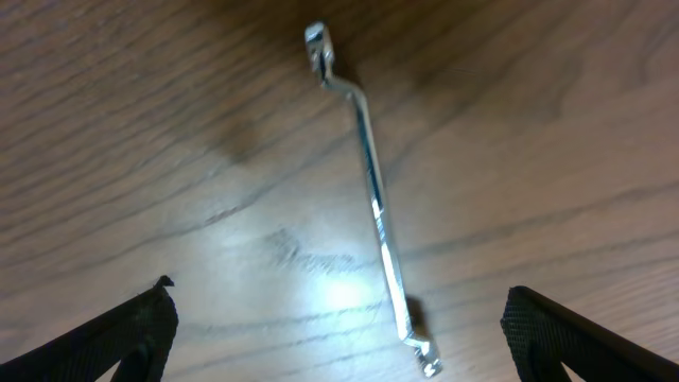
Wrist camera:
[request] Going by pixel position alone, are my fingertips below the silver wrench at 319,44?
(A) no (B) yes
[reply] B
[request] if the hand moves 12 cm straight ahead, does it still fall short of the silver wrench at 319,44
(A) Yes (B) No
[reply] B
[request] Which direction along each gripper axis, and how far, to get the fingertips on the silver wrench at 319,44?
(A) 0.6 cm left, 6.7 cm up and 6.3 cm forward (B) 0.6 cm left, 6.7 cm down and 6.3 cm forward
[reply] A
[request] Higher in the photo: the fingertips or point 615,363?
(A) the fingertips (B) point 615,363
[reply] A
